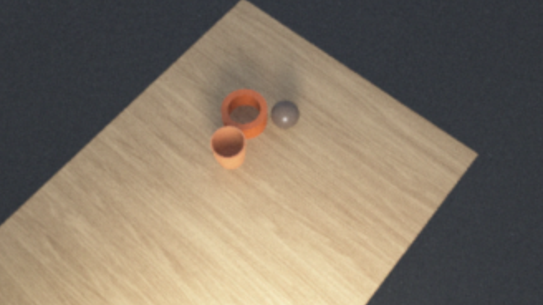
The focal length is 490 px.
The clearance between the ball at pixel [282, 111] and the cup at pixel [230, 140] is 3.3 inches.
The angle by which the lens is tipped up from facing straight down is 24°.
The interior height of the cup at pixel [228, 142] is 2.9 inches.
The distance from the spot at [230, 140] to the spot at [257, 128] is 2.6 inches.
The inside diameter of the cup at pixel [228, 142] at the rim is 2.8 inches.
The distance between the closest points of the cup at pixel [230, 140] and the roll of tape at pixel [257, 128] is 0.4 inches.
